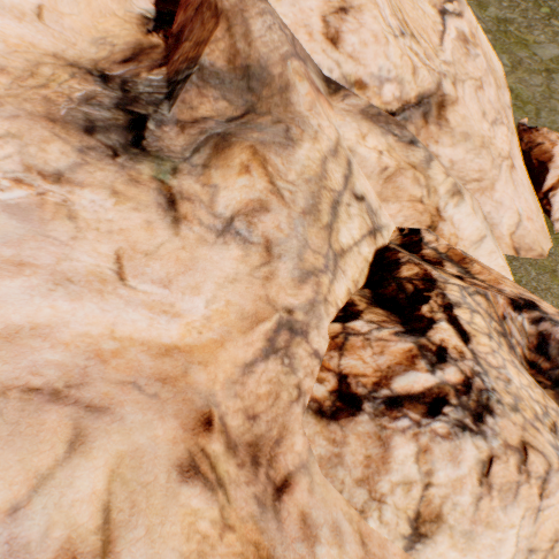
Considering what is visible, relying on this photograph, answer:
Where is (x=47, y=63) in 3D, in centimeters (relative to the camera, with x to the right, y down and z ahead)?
(-388, -361, 574)

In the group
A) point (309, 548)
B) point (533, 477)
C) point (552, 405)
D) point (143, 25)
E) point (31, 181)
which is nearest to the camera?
point (309, 548)

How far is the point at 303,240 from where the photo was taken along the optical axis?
5.17 metres

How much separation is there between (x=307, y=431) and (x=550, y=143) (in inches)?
533

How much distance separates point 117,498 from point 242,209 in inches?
140

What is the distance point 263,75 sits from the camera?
20.7 feet

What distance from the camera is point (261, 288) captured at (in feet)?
15.6

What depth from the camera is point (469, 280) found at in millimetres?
6267

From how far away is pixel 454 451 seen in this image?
377 centimetres

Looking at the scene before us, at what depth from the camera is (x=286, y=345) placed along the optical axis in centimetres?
444

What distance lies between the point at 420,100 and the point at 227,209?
723 centimetres

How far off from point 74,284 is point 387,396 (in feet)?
11.5

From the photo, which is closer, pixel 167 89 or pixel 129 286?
pixel 129 286

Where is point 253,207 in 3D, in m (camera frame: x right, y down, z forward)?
(-0.38, -1.01, 5.08)

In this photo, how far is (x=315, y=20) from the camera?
8.36 metres

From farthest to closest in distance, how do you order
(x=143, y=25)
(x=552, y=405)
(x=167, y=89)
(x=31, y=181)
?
(x=143, y=25)
(x=167, y=89)
(x=552, y=405)
(x=31, y=181)

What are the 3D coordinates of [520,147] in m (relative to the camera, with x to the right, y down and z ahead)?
(8.08, -4.48, 12.78)

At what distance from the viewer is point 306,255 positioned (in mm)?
5098

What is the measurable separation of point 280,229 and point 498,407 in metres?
3.20

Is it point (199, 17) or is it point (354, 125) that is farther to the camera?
point (354, 125)

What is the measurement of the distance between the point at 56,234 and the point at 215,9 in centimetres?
501

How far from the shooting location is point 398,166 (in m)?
7.45

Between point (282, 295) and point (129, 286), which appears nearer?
point (129, 286)
